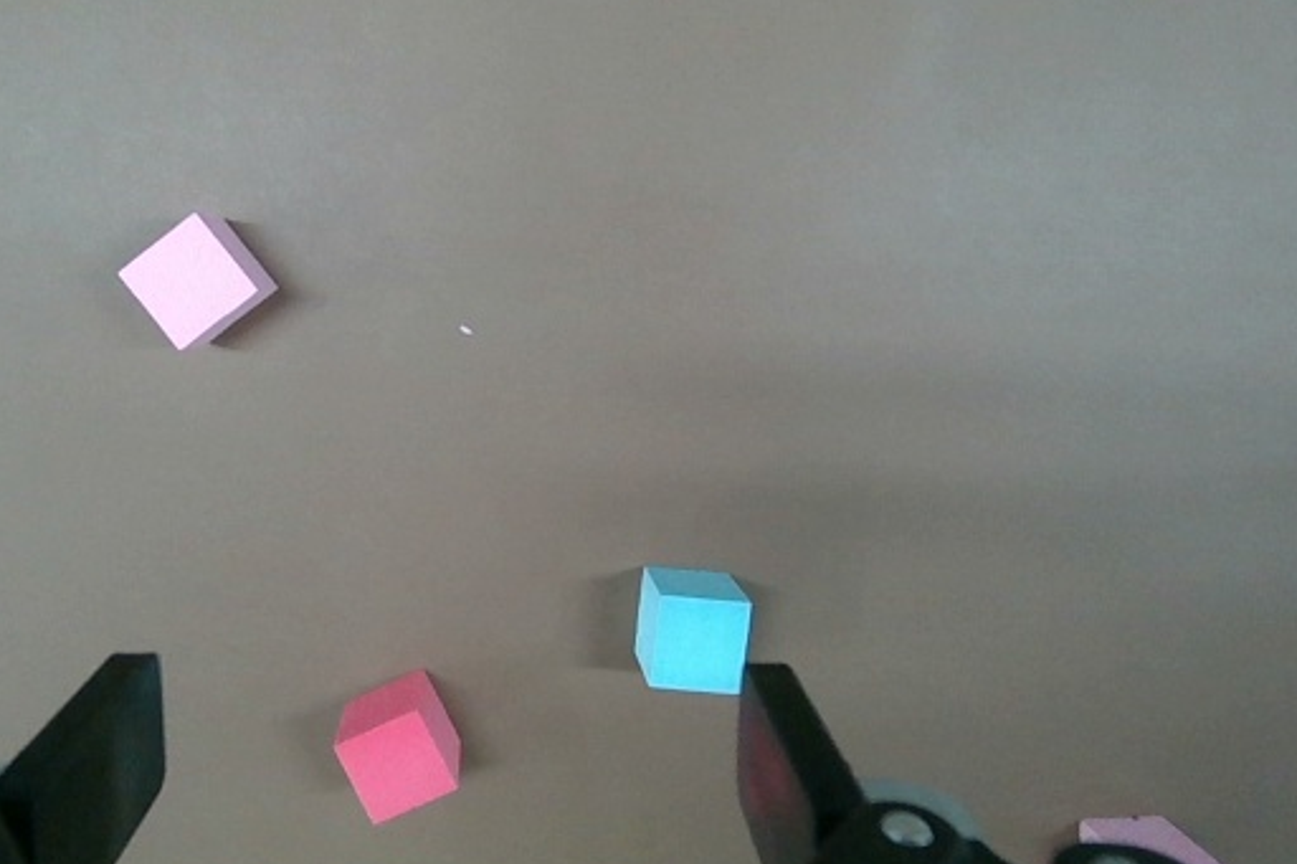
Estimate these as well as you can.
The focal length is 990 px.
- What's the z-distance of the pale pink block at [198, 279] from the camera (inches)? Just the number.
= 23.1
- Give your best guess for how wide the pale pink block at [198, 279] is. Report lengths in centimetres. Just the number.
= 6.8
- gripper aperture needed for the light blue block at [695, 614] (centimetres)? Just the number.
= 7.1
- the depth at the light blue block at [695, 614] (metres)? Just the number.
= 0.615
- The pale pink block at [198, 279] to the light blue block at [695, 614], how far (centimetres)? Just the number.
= 36.8
